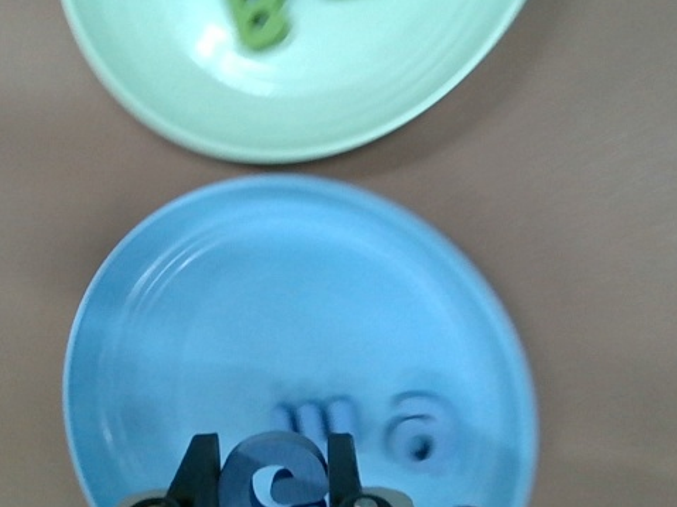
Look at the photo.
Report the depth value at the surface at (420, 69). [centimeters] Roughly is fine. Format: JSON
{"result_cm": 23}
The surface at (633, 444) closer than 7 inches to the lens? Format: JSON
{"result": false}
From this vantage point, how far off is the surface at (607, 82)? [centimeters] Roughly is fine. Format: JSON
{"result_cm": 22}
